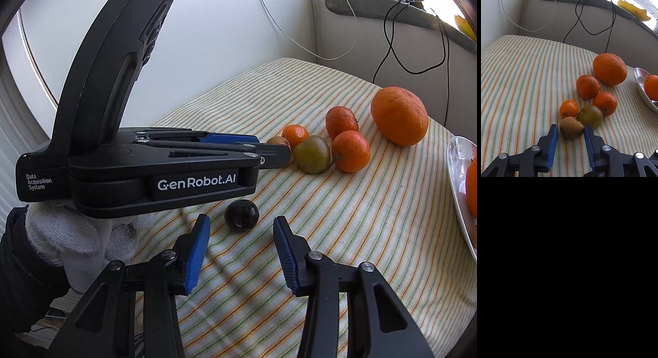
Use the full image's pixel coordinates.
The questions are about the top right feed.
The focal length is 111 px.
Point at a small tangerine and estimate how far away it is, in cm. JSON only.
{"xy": [568, 108], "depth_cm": 13.1}
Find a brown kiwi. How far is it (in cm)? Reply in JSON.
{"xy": [571, 127], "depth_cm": 11.3}
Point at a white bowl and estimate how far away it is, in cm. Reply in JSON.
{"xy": [644, 97], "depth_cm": 20.6}
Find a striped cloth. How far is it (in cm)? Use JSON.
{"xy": [501, 87], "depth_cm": 13.8}
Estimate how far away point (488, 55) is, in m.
0.17
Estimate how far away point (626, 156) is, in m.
0.07
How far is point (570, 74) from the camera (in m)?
0.20
